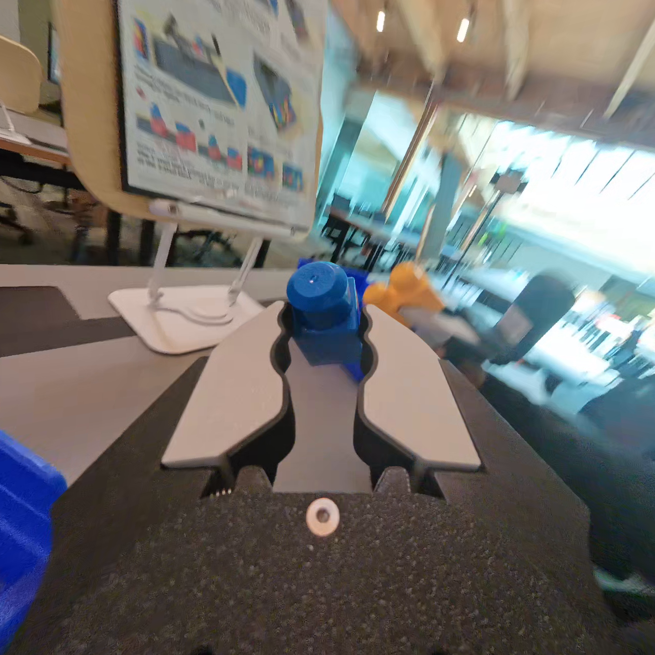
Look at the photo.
Q1. which one is more distant pixel <13, 508> or pixel <535, 216>
A: pixel <535, 216>
B: pixel <13, 508>
A1. A

Q2. distance camera pixel <420, 563>
A: 90 millimetres
B: 184 millimetres
C: 44 millimetres
A2. C

Q3. Determine whether pixel <279, 394> is positioned farther from the camera than pixel <560, 43>.
A: Yes
B: No
A3. B

Q4. Could you estimate how far pixel <319, 315> is from the camera?
A: 116 millimetres
B: 62 millimetres
A4. A

Q5. Tell me the distance from the viewpoint to pixel <278, 52>.
A: 370 millimetres
B: 1047 millimetres
C: 623 millimetres
D: 1760 millimetres
A5. A

Q6. Find the distance between pixel <319, 315> and pixel <560, 43>.
A: 5189 millimetres
B: 8338 millimetres
A6. A

